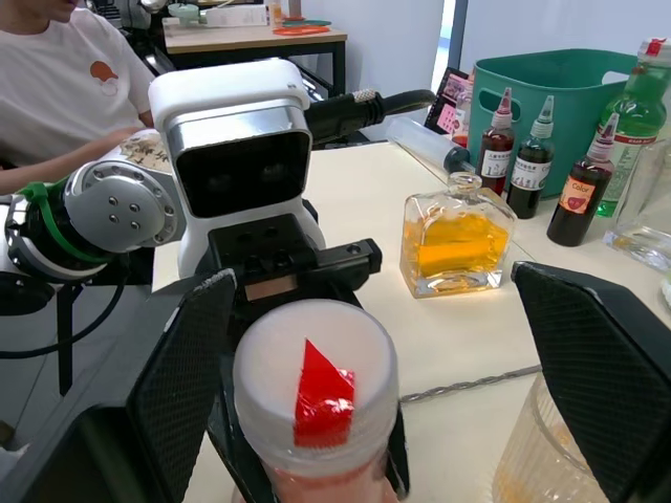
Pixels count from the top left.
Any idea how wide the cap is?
1.4 inches

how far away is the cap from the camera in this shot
3.4 inches

